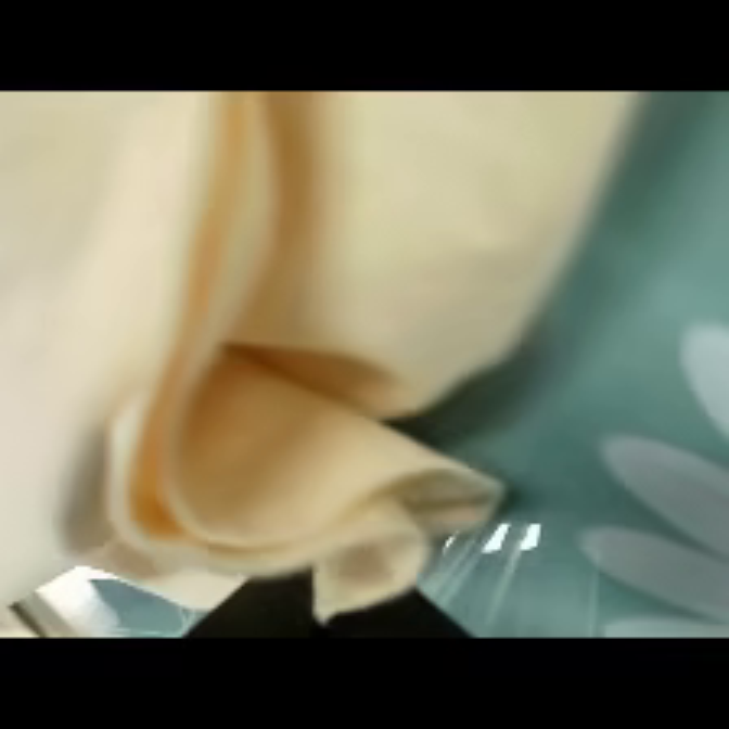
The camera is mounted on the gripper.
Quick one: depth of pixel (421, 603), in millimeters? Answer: approximately 145 mm
